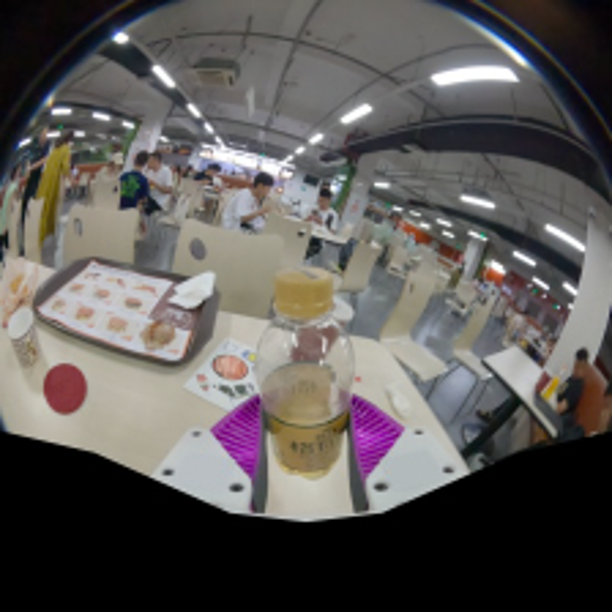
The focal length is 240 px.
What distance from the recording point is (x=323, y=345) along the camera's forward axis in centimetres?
9.6

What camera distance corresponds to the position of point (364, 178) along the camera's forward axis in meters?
6.242

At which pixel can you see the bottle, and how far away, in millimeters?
(304, 378), 94 millimeters

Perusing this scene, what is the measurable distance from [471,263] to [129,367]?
8594 mm

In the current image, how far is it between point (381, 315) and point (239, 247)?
2.807 m

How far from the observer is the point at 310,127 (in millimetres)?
5177

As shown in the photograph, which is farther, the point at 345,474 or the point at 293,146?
the point at 293,146

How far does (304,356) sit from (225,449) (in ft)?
0.170

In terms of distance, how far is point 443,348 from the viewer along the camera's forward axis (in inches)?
108.41

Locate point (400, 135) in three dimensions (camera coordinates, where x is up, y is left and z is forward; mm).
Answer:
(3313, -1813, 3501)

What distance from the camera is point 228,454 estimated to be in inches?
2.98

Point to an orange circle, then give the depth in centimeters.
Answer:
(230, 367), 35.4 centimeters

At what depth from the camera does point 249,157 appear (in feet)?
20.320

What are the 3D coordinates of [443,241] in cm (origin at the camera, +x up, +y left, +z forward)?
(217.0, -470.2, 705.8)

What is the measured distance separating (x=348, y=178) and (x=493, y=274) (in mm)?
5721

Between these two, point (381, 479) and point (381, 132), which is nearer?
point (381, 479)

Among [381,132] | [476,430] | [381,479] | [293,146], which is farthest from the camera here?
[293,146]

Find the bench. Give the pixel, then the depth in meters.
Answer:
(124, 397), 0.217 meters

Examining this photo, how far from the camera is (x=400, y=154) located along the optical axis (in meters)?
4.958

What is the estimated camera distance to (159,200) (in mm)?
2451

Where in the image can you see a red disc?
[66,389]
